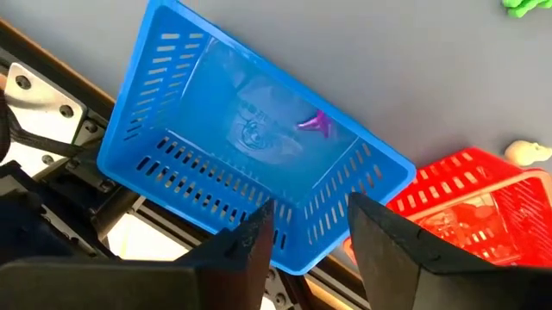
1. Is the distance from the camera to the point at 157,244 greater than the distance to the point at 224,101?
yes
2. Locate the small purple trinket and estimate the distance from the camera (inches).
315,123, 7.9 inches
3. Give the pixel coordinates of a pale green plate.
pale green plate not visible
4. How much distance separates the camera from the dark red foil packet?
not found
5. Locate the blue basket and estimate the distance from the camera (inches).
164,129, 8.3 inches
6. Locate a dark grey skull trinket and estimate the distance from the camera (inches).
can't see any dark grey skull trinket
